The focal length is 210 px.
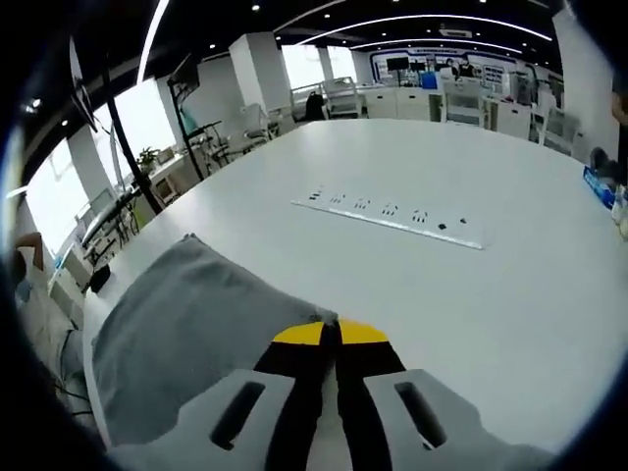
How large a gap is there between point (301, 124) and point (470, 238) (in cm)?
262.5

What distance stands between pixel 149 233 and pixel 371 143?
64.2 cm

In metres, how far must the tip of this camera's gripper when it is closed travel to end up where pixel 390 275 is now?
0.084

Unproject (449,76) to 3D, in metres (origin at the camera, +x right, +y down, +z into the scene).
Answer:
(1.750, -2.127, 1.881)

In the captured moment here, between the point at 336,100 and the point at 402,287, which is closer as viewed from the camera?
the point at 402,287

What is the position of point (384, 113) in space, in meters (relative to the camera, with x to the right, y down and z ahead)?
(0.735, -1.416, 2.186)

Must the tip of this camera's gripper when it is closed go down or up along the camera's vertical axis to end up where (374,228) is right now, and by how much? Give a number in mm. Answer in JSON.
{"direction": "up", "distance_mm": 56}

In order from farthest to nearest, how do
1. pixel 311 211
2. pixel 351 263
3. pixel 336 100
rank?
pixel 336 100 > pixel 311 211 > pixel 351 263

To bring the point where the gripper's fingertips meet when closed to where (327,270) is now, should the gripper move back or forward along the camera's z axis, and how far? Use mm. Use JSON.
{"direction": "forward", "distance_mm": 86}

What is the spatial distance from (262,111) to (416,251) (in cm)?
335.0

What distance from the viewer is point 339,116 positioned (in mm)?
2441

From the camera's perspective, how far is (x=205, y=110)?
341.3cm

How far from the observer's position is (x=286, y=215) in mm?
313

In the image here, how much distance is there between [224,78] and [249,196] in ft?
16.415

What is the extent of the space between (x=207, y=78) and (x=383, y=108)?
154.93 inches

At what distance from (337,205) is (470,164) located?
0.960 ft

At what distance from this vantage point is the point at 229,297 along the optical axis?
19.9 cm

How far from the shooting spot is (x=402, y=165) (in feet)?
1.199

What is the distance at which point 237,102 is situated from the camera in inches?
152.12

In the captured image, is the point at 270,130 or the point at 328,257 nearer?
the point at 328,257

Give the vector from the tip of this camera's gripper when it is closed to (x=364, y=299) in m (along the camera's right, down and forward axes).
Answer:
(0.025, 0.009, 0.050)

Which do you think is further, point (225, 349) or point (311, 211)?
point (311, 211)

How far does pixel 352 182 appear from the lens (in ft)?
1.150

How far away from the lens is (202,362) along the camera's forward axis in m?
0.133

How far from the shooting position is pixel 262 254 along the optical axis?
25.5 centimetres

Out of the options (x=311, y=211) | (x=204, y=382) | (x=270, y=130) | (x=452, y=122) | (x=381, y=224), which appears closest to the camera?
(x=204, y=382)

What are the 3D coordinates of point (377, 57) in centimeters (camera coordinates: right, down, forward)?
(165.7, -536.2, 466.4)
